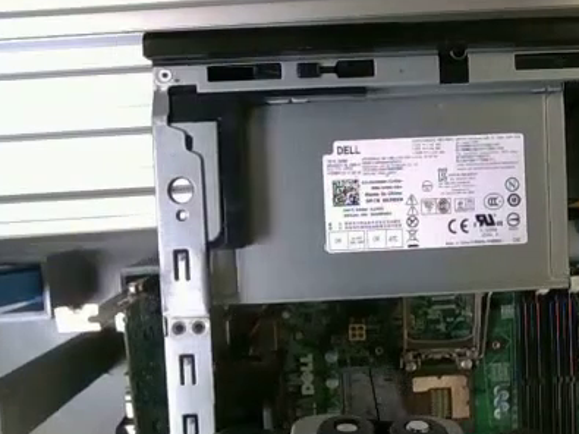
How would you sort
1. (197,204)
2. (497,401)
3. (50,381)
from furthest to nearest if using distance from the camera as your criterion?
1. (497,401)
2. (50,381)
3. (197,204)

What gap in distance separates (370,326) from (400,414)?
9.18 inches

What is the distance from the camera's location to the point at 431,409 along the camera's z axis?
362 millimetres

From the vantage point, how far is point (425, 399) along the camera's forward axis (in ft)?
1.191

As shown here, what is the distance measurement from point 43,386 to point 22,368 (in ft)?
0.046

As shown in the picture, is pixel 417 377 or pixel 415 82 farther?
pixel 417 377

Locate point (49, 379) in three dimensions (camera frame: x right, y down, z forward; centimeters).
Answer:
(-12.2, 8.3, 30.1)

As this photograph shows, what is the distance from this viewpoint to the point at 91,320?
0.261 metres

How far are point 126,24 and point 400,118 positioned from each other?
0.770ft

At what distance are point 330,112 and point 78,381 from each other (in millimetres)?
225

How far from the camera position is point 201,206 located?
0.689 feet

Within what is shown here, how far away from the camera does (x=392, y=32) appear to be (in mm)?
210

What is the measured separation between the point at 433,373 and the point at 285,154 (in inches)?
8.20

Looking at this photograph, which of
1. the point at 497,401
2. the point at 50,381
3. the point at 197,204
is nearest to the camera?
the point at 197,204

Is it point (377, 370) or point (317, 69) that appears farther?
point (377, 370)

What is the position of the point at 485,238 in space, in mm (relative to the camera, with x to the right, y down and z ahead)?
(76, 8, 219)

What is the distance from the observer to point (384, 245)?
0.222 m

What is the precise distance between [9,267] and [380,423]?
0.885ft

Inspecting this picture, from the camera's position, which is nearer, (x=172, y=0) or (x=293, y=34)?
(x=293, y=34)

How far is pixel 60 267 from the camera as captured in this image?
14.23 inches

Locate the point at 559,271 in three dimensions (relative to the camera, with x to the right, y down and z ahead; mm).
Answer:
(105, 21, 218)

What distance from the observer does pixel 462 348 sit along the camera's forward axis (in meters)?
0.358

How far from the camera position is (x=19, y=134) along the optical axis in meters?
0.389
